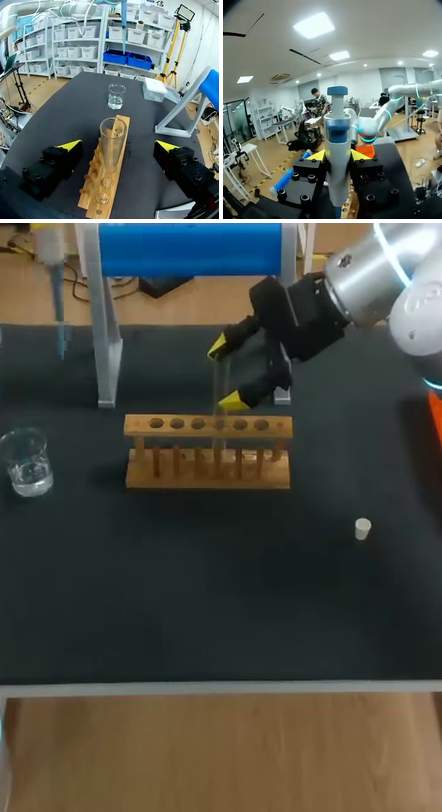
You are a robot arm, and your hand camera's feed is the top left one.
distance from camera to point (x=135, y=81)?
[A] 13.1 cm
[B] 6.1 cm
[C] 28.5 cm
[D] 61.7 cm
D

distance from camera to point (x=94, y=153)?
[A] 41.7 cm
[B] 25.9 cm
B

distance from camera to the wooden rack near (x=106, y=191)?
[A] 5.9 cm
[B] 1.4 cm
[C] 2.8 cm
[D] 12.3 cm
D

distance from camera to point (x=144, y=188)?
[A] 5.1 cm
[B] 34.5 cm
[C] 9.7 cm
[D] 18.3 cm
D

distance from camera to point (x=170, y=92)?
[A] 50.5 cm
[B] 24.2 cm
A

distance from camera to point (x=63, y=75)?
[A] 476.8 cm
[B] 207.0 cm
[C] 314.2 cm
B

